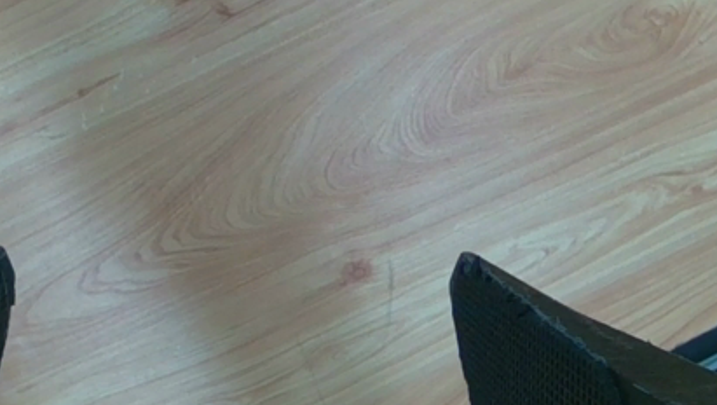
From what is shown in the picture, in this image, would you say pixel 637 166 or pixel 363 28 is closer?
pixel 363 28

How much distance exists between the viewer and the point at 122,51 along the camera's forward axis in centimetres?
33.4

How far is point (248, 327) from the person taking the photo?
0.369 metres

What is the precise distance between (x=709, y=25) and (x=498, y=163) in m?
0.131

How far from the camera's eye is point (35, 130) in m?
0.328

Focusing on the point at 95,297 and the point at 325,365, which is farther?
the point at 325,365

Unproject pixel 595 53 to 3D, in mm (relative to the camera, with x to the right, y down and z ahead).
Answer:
(116, -75, 398)

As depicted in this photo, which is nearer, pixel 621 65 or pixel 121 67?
pixel 121 67

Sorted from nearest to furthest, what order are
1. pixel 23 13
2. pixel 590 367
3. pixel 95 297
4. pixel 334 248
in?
1. pixel 590 367
2. pixel 23 13
3. pixel 95 297
4. pixel 334 248

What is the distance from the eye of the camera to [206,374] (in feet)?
1.202

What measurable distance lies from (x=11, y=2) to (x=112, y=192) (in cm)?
9.8

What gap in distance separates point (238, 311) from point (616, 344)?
10.95 inches

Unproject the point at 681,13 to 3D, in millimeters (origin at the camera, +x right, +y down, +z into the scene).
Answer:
(161, -97, 408)

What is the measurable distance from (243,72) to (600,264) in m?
0.211

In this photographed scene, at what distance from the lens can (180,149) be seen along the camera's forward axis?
347 mm

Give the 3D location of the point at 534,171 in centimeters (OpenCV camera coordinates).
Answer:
(8.6, -1.6, 39.9)

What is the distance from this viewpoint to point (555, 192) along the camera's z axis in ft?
1.323

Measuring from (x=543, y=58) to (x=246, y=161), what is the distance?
0.157 meters

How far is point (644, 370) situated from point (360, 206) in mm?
282

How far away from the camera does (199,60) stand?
1.129 ft

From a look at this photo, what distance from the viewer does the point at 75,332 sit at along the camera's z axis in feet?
1.135

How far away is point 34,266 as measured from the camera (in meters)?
0.336

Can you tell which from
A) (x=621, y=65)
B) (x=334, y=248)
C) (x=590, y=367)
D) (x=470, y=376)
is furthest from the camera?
(x=621, y=65)
